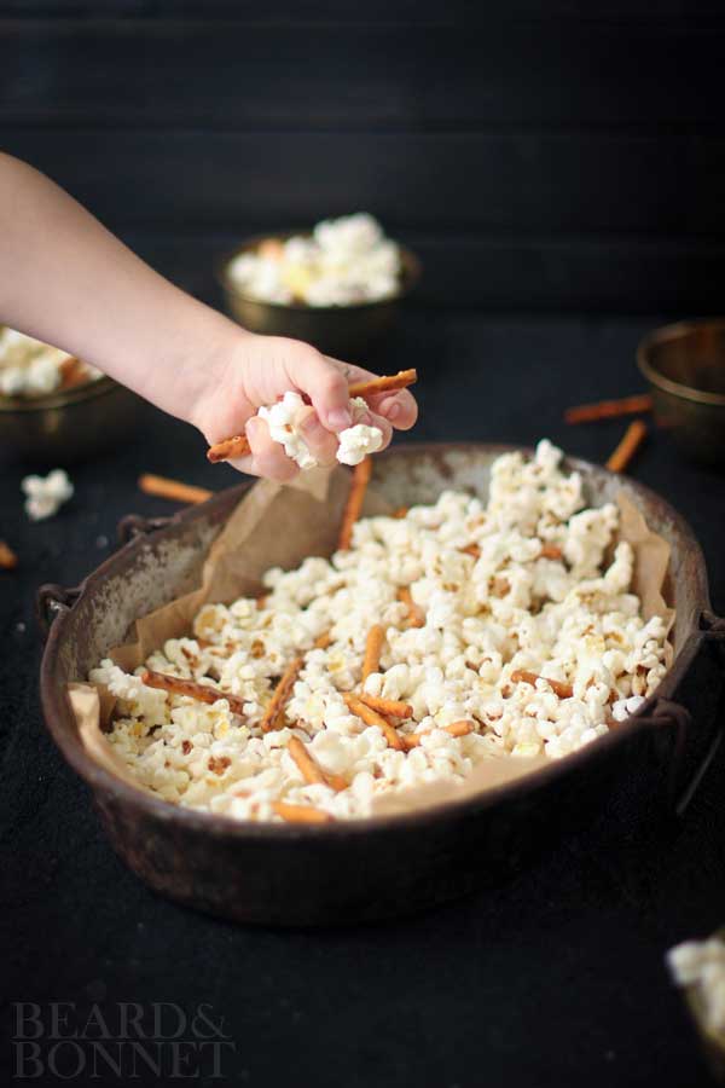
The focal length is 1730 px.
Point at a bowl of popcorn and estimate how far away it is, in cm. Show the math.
Pixel: (320, 283)
Endpoints: (224, 288), (417, 278)
Size in the image = √((417 - 224)² + (288 - 278)²) = 193 px
Real size ≈ 10.0 cm
Distance from the camera = focal length × real size / size in the image = 1730 × 10.0 / 193 = 89.6 cm
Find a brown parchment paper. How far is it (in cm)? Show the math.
Pixel: (285, 545)
Endpoints: (68, 690), (662, 589)
Size in the image = √((662 - 68)² + (690 - 589)²) = 603 px
Real size ≈ 23.9 cm
Distance from the camera = focal length × real size / size in the image = 1730 × 23.9 / 603 = 68.6 cm
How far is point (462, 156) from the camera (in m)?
0.952
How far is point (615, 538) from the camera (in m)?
0.686
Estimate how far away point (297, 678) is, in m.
0.645
